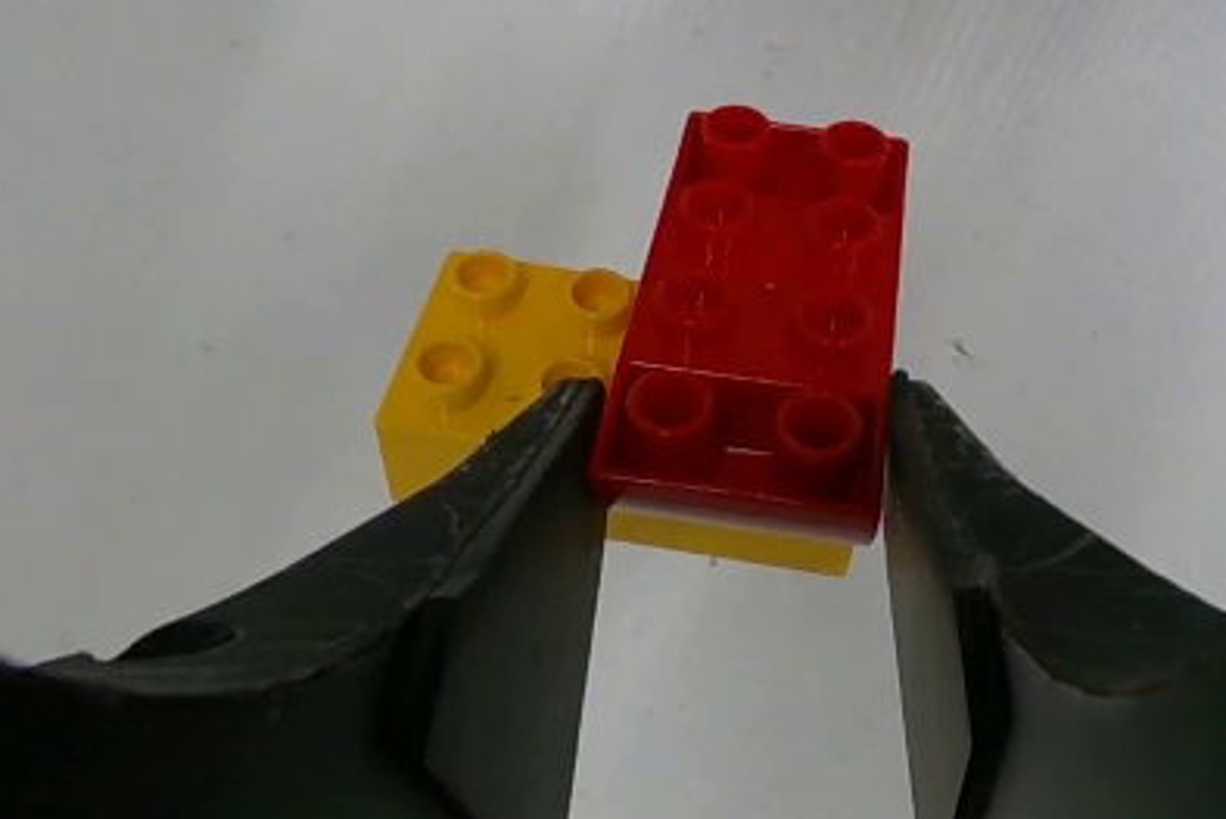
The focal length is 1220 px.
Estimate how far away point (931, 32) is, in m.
0.301
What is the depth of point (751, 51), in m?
0.304
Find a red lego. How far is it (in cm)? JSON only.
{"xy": [748, 403], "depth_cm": 13.6}
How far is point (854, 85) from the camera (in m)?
0.304
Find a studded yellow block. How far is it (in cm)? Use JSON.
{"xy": [505, 331], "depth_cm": 16.2}
